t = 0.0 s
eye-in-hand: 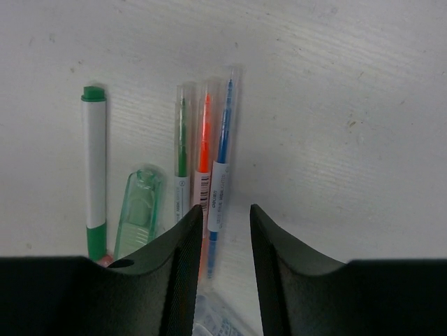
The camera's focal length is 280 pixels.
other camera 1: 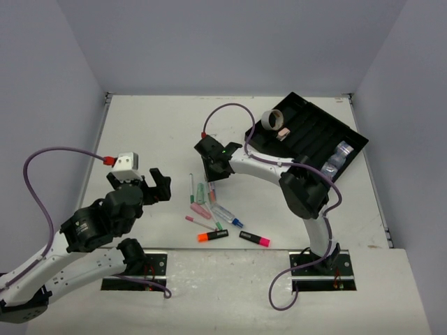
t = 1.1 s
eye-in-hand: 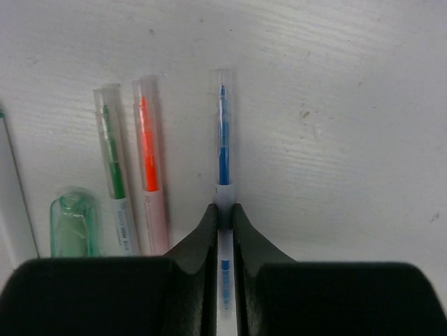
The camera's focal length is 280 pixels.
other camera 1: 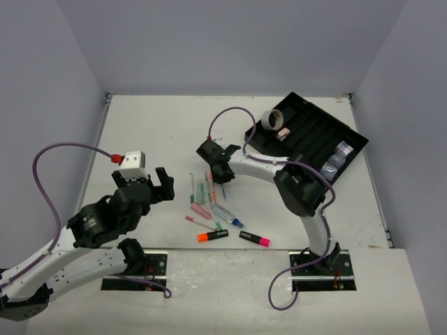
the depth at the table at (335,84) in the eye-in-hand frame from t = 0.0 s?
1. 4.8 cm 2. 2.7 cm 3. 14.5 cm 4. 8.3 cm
3
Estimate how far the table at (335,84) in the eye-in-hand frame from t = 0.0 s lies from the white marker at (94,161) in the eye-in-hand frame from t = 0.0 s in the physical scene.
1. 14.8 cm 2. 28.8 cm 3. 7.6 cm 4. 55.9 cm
1
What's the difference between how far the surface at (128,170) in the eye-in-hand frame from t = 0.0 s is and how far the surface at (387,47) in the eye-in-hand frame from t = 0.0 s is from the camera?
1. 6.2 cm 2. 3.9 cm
2
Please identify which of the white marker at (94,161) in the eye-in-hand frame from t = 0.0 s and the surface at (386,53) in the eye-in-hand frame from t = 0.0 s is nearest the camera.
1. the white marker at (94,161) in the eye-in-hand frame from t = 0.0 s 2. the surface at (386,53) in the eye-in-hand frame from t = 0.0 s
2
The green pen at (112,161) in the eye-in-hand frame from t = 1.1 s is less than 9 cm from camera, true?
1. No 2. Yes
1
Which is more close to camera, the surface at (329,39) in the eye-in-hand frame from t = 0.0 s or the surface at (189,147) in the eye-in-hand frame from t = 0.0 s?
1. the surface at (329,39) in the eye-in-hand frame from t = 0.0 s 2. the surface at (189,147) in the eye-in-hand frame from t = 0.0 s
1
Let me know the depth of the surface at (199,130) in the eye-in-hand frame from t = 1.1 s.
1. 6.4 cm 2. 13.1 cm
2
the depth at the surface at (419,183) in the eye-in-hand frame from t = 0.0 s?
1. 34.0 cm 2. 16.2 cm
2
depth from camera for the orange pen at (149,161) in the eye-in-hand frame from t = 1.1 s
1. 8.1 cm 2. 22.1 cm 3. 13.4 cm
3
